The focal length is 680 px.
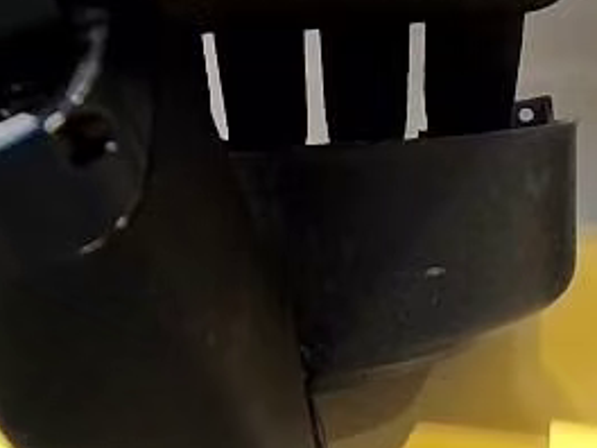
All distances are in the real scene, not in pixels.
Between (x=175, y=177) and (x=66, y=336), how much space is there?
0.057 feet

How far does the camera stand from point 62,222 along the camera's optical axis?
0.189 feet

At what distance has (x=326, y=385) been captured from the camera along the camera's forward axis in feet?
0.314

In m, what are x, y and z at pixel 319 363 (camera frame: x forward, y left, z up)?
(0.094, -0.003, -0.020)

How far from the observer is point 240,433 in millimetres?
70

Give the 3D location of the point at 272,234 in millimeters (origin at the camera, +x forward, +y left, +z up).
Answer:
(91, 3, -1)

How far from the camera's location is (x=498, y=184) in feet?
0.330

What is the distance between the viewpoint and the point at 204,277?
0.066m

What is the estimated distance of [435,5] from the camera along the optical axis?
0.091 meters

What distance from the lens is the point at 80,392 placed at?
6.3 cm

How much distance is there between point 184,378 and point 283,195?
0.033 m

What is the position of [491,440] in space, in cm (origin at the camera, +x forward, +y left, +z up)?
(13.9, -4.0, -4.5)

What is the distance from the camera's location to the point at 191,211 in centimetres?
6.5

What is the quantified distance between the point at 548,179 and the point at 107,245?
2.94 inches

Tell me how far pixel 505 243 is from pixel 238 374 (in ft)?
0.167

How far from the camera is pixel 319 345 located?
3.71 inches
